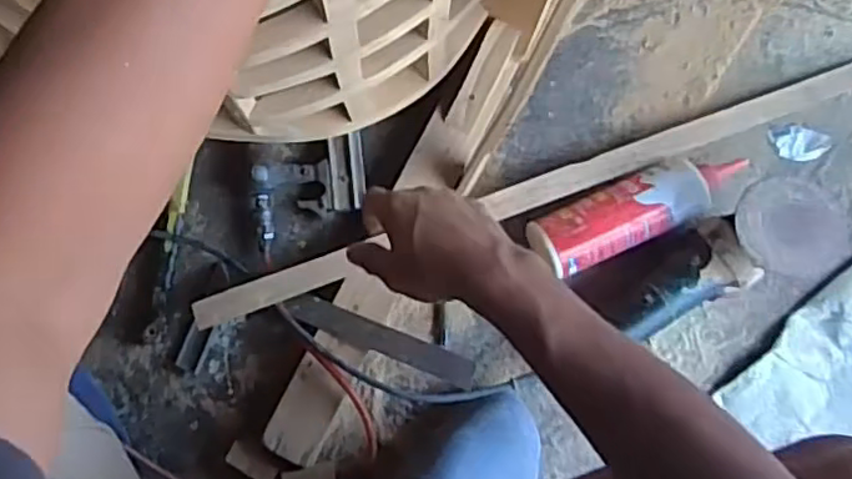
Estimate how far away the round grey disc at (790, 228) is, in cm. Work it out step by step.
Edge pixels: (733, 228), (848, 228)
True span ≈ 10.8 cm
Apparent span = 848 − 733 = 115 px
Focal length ≈ 750 px
Distance = focal length × true span ÷ apparent span = 750 × 10.8 ÷ 115 = 70.4 cm
